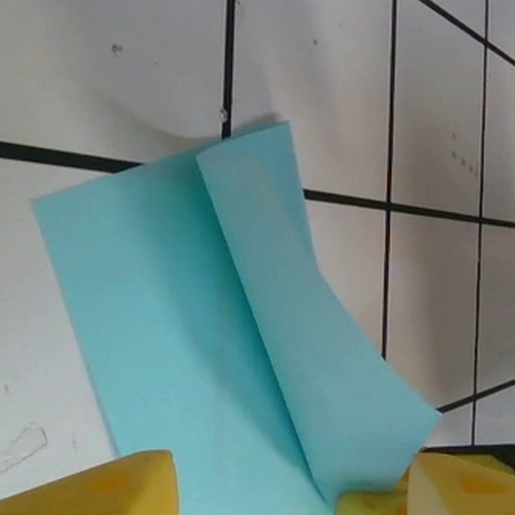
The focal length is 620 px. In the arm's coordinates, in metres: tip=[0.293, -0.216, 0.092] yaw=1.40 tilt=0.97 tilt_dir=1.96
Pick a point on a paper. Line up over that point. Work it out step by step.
Paper: pixel (227, 356)
Spot straight below the gripper: (17, 400)
Error right in the image ~ 0.070 m
Error up in the image ~ 0.002 m
Image right, in the arm's axes = (cos(yaw), sin(yaw)) = (cos(1.40), sin(1.40)) = (0.170, 0.985)
Image up, in the arm's axes = (-sin(yaw), cos(yaw)) = (-0.985, 0.170)
Move = error right * image right + error up * image up = 0.070 * (0.170, 0.985) + 0.002 * (-0.985, 0.170) = (0.010, 0.069) m
Goal = tip + move = (0.293, -0.216) + (0.010, 0.069) = (0.303, -0.147) m
Distance to move = sqrt(0.010**2 + 0.069**2) = 0.070 m
Lined up before the move (within 0.02 m)? 0.070 >= 0.02, so no
